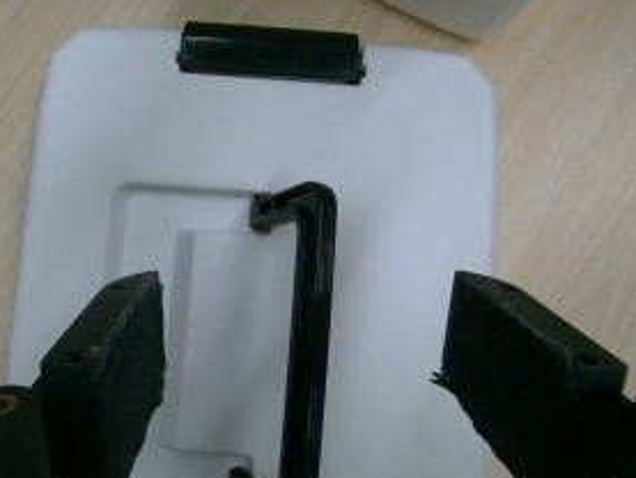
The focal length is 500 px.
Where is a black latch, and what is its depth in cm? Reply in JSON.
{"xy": [274, 49], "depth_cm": 18.6}
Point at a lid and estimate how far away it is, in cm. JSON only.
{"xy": [419, 184], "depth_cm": 18.6}
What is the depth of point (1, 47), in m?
0.22
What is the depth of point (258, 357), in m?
0.18
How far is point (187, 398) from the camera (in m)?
0.18
